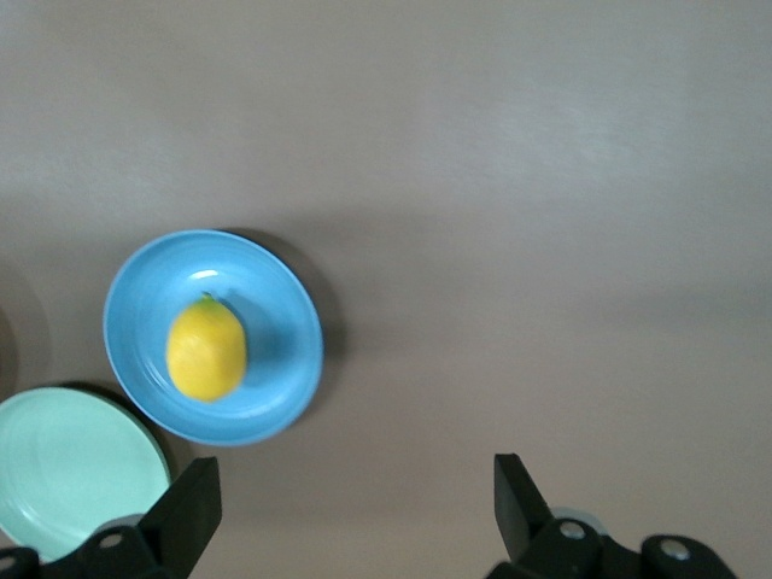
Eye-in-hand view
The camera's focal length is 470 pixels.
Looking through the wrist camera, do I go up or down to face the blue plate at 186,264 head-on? Up, in its own frame.
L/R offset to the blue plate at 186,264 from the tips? About 16 cm left.
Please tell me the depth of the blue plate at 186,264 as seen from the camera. That's 41 cm.
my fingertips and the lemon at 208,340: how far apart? Distance is 25 cm.
